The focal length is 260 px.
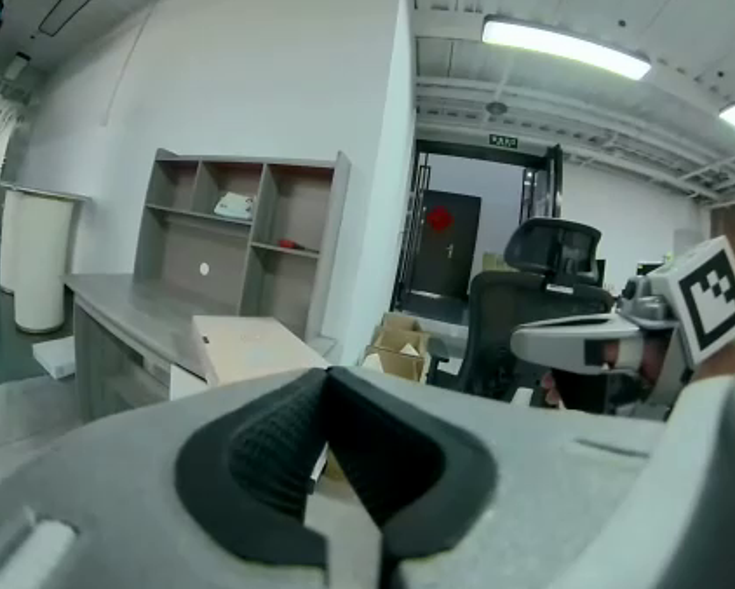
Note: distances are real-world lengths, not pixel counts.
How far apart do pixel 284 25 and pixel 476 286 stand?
1.377 metres

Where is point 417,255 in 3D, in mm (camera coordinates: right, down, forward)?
(771, -589, 4032)

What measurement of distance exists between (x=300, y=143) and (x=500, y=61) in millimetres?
2256

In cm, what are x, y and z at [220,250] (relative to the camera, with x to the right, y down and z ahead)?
(-59.0, -16.4, 94.7)

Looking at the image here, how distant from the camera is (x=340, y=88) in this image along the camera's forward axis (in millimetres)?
785

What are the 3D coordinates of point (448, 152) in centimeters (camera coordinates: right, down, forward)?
(114.6, -186.4, 318.9)

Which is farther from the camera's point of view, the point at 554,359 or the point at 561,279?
the point at 561,279

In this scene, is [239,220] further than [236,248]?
No

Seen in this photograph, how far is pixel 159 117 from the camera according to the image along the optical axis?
924 mm

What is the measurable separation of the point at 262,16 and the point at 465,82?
196.8 centimetres

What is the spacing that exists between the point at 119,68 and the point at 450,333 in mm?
4353

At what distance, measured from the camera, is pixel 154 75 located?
2.965 feet

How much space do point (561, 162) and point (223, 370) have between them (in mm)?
3645

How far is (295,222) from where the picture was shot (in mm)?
884

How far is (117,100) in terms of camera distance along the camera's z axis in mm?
969

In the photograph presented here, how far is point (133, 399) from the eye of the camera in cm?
80.1

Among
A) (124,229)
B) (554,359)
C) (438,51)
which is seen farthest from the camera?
(438,51)

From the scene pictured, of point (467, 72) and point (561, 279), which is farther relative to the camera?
point (467, 72)

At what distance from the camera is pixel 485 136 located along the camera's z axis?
2637 mm

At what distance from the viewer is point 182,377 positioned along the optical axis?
0.530 meters

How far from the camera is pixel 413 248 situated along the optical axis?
3.673m

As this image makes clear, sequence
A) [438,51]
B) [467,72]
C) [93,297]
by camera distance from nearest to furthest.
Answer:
[93,297], [438,51], [467,72]

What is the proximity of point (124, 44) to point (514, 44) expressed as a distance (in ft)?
9.369
